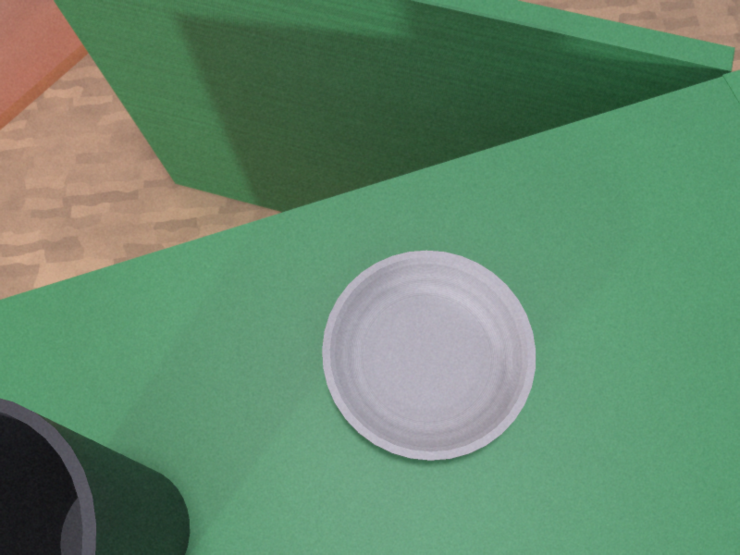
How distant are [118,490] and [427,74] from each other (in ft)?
0.948

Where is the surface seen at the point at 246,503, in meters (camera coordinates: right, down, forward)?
(-0.047, 0.087, 0.254)

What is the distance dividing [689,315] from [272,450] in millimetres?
179

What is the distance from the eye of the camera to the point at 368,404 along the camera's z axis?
0.258 meters

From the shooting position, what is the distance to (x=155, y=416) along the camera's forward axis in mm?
266

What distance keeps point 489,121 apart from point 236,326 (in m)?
0.218

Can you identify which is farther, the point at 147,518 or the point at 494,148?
the point at 494,148

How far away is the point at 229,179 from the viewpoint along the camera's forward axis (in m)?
0.615

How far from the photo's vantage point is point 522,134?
41.0cm

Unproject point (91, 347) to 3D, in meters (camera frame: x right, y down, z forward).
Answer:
(-0.116, 0.029, 0.276)

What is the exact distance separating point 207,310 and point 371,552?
0.385ft

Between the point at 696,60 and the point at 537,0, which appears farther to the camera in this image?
the point at 537,0

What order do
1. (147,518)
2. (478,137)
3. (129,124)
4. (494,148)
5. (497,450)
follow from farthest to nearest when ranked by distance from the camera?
(129,124)
(478,137)
(494,148)
(497,450)
(147,518)

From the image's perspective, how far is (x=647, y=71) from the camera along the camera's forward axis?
0.329 metres

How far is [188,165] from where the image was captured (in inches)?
24.07

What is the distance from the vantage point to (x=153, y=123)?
55.0 centimetres

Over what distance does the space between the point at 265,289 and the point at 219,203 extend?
1.319 ft

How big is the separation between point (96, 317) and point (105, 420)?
1.72 inches

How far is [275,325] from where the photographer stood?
277 millimetres

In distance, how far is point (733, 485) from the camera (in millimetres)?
252

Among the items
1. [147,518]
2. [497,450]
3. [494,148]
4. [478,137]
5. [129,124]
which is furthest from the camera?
[129,124]

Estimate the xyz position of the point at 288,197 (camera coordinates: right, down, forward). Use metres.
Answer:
(-0.076, -0.074, 0.614)

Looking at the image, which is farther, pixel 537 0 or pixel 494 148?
pixel 537 0
